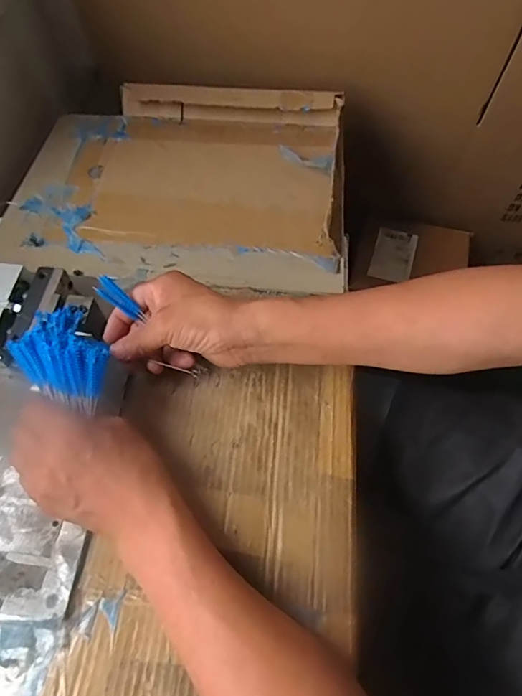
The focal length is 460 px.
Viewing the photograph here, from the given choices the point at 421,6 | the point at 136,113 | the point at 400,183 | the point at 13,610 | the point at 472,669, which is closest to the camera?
the point at 13,610

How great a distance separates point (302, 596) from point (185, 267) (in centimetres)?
34.2

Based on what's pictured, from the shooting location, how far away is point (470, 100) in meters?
0.693

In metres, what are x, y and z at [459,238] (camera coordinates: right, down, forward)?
(0.404, -0.222, 0.929)

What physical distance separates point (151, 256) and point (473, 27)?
1.682 feet

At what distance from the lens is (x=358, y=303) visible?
367 millimetres

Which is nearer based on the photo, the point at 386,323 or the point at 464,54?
the point at 386,323

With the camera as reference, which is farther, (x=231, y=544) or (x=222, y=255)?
(x=222, y=255)

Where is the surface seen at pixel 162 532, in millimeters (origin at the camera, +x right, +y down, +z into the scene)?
(-70, 131, 327)

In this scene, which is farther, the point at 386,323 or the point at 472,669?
the point at 472,669

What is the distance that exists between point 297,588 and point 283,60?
697 millimetres

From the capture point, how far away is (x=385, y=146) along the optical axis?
783mm

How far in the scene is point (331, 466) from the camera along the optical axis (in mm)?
400

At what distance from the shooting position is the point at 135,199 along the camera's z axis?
564 millimetres

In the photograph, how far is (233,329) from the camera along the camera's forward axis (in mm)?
370

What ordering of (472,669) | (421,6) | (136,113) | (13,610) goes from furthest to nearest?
(136,113) > (421,6) > (472,669) > (13,610)

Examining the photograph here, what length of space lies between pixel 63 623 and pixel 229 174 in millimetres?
497

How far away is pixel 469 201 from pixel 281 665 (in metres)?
0.852

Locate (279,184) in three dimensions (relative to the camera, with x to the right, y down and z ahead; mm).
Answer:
(23, -208, 580)

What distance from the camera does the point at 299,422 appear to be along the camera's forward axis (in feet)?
1.380

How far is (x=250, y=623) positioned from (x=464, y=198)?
836mm

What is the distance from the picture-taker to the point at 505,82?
26.03 inches

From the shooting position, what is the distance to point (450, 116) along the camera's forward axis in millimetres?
723
